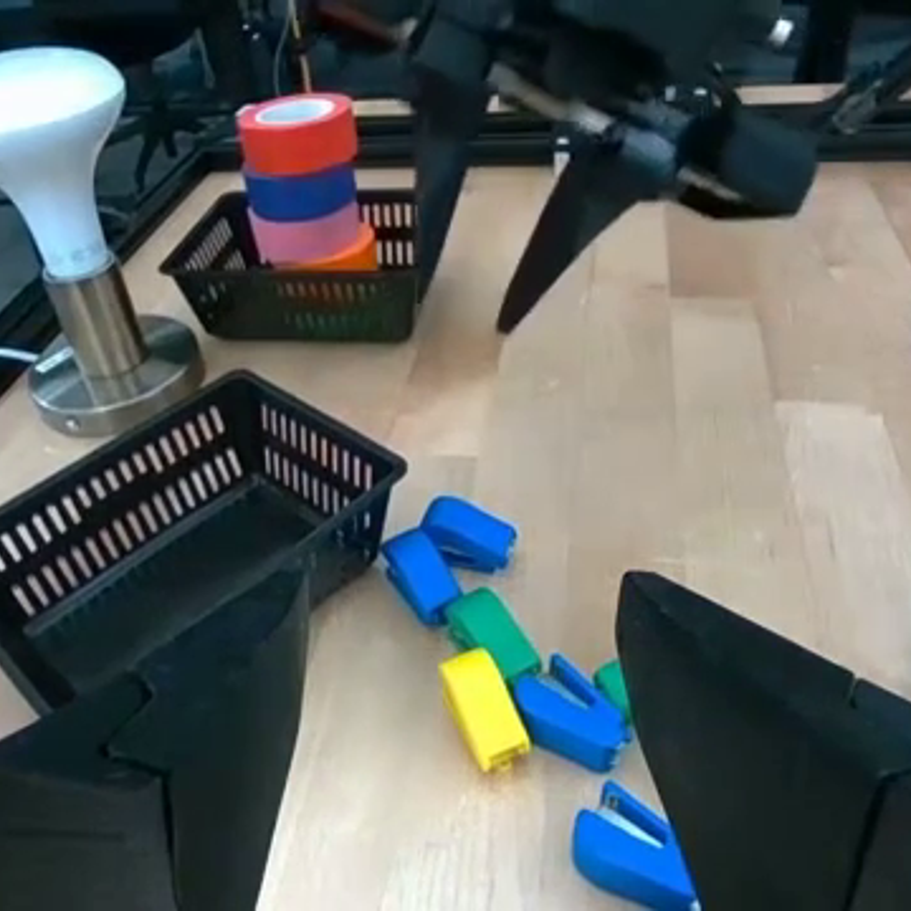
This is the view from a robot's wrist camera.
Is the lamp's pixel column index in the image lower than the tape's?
Yes
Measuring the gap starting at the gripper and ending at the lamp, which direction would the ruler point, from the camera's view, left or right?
Left
